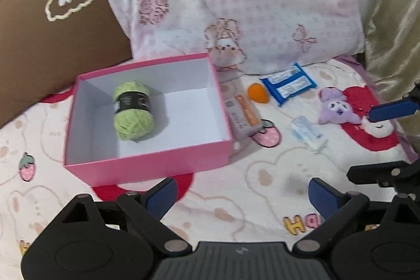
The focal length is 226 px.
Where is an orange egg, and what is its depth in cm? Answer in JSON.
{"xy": [258, 93], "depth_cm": 50.5}
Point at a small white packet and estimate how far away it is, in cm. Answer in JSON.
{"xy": [309, 133], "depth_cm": 46.9}
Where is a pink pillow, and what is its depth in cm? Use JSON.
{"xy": [238, 2], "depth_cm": 45.9}
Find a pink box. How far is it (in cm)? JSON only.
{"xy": [147, 165], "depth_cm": 34.1}
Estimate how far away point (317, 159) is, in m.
0.458
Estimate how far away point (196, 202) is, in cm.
38.7
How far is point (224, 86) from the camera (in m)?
0.534
